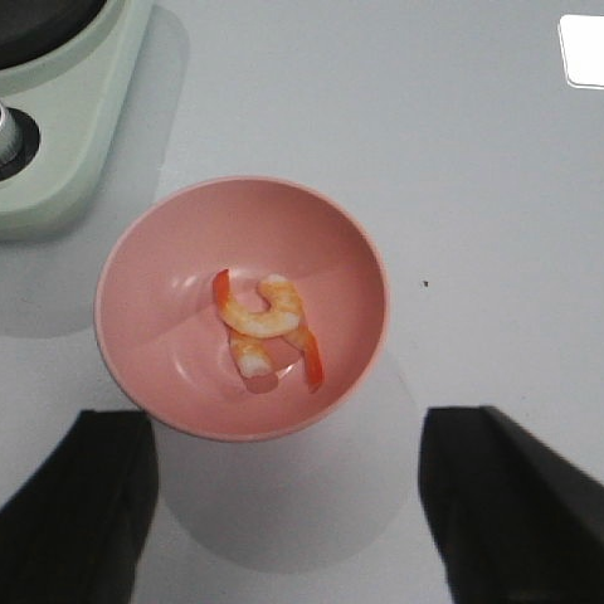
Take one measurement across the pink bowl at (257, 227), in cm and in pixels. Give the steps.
Actual size ≈ 13.2 cm
Edge pixels: (95, 309), (386, 309)
Apparent size = 386 − 95 = 291 px
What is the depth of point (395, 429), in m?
0.315
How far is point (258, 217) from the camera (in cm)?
32.8
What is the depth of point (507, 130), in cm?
40.6
